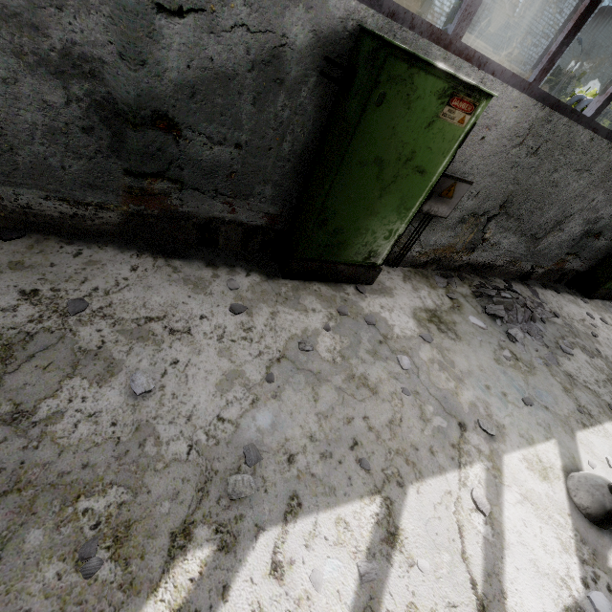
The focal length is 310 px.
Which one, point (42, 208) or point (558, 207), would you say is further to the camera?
point (558, 207)

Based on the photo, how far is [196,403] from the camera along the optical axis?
247 centimetres

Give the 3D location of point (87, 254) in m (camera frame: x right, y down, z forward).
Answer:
(-2.21, -0.52, 3.10)

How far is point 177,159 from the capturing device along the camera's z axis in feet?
9.69

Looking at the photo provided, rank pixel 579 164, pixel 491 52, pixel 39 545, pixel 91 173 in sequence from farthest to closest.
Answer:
pixel 491 52 > pixel 579 164 > pixel 91 173 > pixel 39 545

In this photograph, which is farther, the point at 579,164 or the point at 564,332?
the point at 564,332

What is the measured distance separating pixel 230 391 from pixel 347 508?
4.24 ft

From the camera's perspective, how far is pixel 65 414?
2111 mm

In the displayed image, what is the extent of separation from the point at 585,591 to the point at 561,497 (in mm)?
756

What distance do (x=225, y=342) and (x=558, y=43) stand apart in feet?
15.1

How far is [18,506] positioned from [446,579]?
284 cm

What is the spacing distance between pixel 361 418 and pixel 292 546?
1.20 metres

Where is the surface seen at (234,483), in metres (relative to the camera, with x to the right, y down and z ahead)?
(-0.50, 1.25, 2.15)

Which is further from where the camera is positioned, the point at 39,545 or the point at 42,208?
the point at 42,208

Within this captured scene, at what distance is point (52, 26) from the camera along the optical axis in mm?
2102

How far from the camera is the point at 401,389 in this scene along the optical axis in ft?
10.9

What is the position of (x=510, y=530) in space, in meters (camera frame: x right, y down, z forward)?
(1.78, 1.96, 2.67)

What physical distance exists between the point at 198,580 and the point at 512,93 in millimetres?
5192

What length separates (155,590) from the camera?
5.58 feet

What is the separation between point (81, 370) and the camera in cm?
234

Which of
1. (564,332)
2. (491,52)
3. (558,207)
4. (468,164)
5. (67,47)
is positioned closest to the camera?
(67,47)

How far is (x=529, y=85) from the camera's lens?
3.44 m

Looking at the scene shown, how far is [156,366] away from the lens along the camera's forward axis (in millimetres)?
2562
